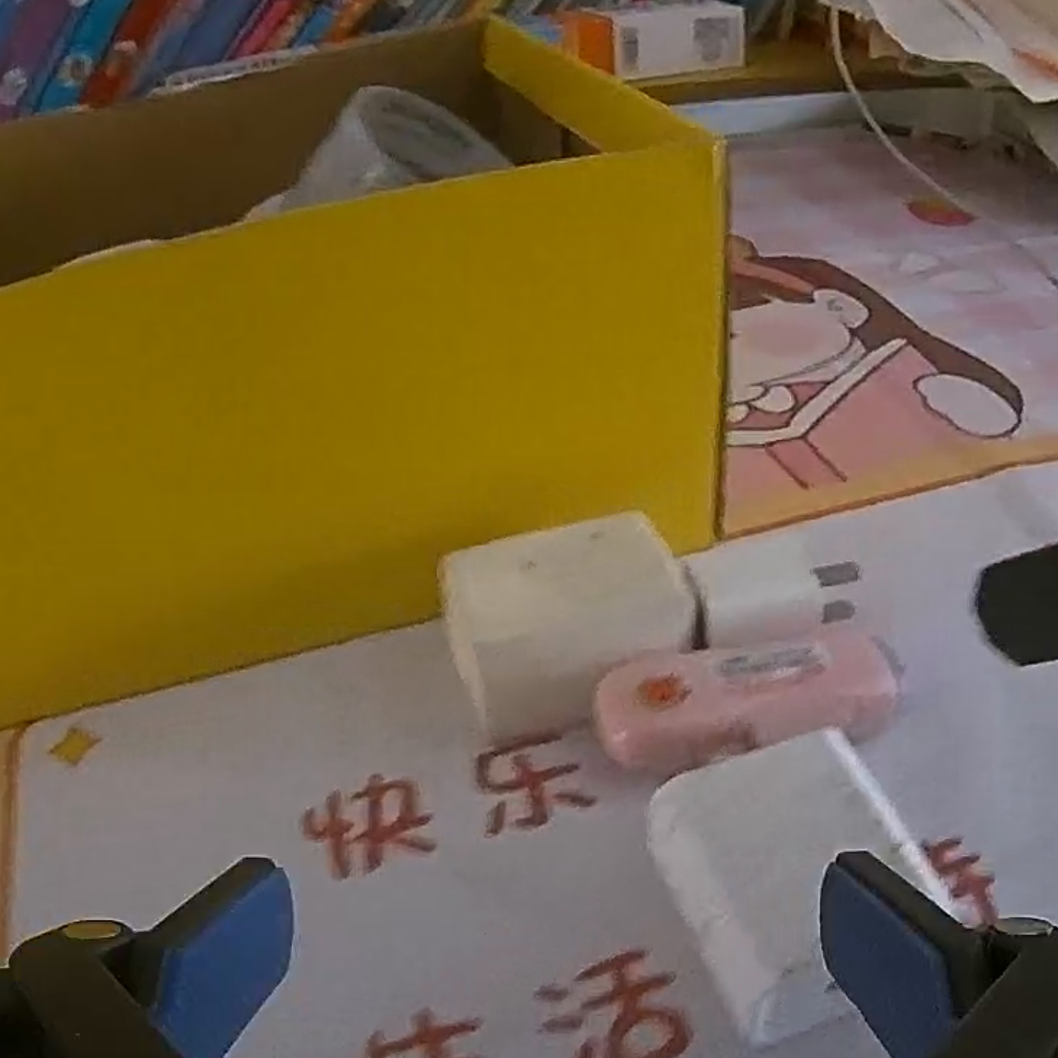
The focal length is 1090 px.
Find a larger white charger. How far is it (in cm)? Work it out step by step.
Pixel: (768, 890)
Endpoints: (690, 931), (905, 822)
Apparent span = sqrt((905 - 690)^2 + (931 - 822)^2) = 241 px
Actual span: about 4.6 cm
Depth = focal length * actual span / apparent span = 1090 * 4.6 / 241 = 20.8 cm
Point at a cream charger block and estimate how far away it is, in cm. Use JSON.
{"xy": [565, 614], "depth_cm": 24.7}
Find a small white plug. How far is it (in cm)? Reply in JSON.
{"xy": [768, 595], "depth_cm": 25.0}
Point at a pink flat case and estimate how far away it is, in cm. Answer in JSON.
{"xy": [746, 694], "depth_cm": 23.7}
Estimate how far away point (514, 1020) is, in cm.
20.0
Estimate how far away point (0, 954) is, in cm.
21.3
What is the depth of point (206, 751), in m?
0.26
